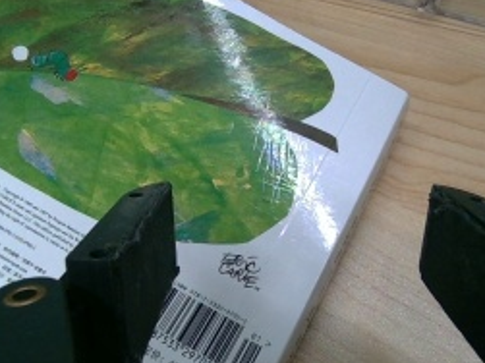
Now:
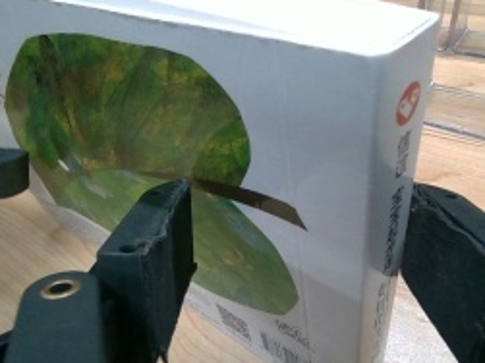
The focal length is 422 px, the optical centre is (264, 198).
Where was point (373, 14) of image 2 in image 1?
out of view
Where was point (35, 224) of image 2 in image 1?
out of view
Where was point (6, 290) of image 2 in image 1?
out of view
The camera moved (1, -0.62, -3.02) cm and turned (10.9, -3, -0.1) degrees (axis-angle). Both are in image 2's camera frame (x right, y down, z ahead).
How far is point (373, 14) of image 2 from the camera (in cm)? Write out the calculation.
In image 1: out of view, so can't triangulate
Depth by eye ~ 6.3 cm
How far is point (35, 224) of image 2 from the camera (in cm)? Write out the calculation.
In image 1: out of view, so can't triangulate
Depth by eye ~ 22.9 cm
